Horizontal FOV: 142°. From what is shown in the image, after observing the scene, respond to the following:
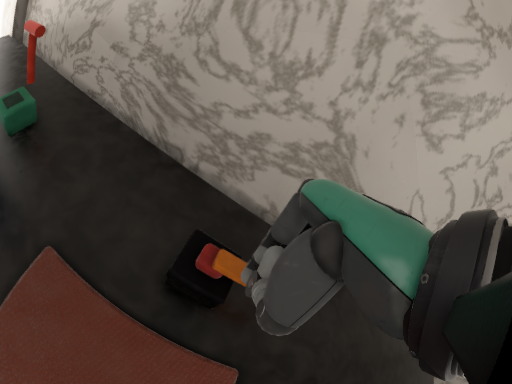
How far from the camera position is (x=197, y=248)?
0.282 metres

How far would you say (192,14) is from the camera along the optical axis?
0.974ft

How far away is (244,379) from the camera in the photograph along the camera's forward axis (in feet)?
0.749

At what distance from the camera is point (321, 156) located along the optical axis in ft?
1.354

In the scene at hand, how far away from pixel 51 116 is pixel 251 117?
0.497m

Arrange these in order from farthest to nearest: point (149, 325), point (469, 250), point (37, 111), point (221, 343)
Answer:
1. point (37, 111)
2. point (221, 343)
3. point (149, 325)
4. point (469, 250)

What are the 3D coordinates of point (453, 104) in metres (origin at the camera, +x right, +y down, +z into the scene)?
(0.392, -0.174, 0.250)

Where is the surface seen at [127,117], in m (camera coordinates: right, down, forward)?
(-0.368, -0.214, 0.488)

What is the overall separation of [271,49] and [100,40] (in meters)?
0.502

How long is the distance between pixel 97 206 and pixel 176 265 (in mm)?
183

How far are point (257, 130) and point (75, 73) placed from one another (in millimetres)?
686

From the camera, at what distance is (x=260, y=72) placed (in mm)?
347

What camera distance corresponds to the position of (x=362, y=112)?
0.335 meters

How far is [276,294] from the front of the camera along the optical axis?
3.95 inches

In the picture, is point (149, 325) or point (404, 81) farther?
point (404, 81)

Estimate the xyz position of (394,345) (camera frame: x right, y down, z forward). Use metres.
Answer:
(0.431, 0.478, 0.415)

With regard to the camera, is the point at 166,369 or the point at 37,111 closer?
the point at 166,369

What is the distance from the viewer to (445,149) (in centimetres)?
30.5

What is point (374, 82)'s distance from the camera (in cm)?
29.5

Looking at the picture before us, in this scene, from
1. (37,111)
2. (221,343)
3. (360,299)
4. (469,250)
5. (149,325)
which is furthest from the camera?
(37,111)

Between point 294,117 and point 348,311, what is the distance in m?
0.475

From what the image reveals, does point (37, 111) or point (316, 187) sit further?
point (37, 111)

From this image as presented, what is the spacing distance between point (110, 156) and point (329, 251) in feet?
1.440
